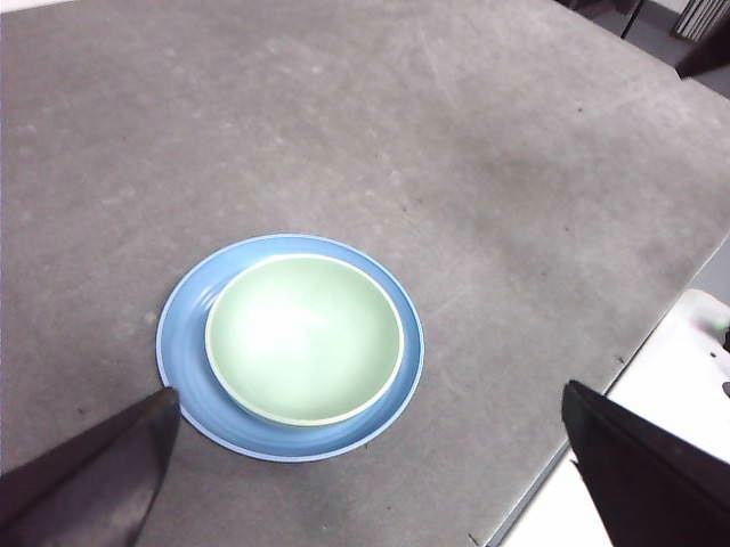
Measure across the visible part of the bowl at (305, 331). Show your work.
Real span ≈ 14.2 cm
Edges: (205, 340), (403, 340)
Span in pixels = 403 - 205 = 198 px
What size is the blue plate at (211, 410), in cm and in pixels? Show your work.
Real span ≈ 19.9 cm
Edges: (156, 348), (422, 348)
Span in pixels = 422 - 156 = 266 px
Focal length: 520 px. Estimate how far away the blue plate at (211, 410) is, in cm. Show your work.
Distance = focal length × real span / span in pixels = 520 × 19.9 / 266 = 38.9 cm
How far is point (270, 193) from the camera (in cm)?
52.5
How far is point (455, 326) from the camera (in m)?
0.460
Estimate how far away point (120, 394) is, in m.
0.370
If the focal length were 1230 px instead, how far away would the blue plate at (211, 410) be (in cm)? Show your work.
Distance = focal length × real span / span in pixels = 1230 × 19.9 / 266 = 92.0 cm
